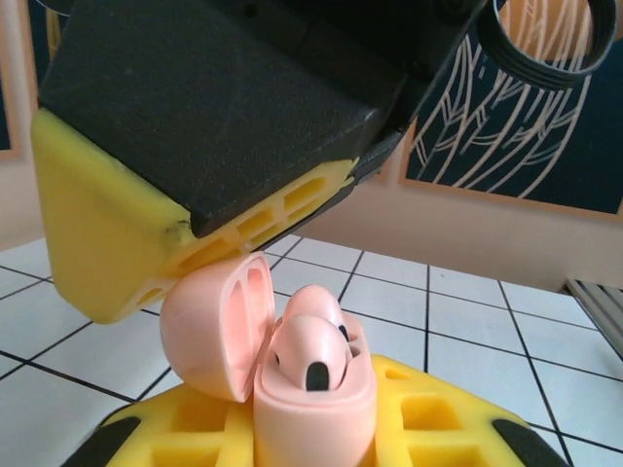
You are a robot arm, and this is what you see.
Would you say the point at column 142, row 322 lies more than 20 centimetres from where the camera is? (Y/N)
Y

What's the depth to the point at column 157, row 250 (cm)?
6.1 centimetres

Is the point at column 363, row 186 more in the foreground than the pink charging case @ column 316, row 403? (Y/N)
N

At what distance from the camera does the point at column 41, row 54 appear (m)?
0.491 metres

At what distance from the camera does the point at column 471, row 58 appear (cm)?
55.5 centimetres

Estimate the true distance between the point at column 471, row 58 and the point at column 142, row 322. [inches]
21.8 inches

